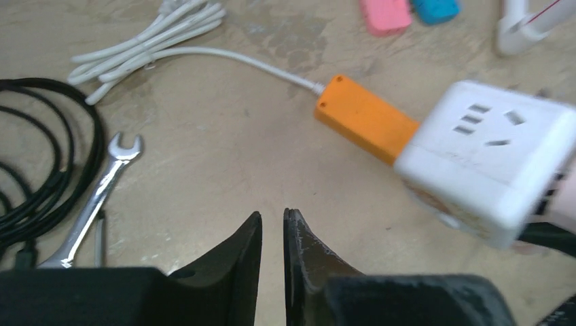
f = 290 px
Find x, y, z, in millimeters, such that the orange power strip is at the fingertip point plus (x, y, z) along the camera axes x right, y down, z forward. (86, -74, 166)
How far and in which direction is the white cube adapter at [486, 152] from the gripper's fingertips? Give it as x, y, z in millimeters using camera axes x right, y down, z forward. (90, -30, -27)
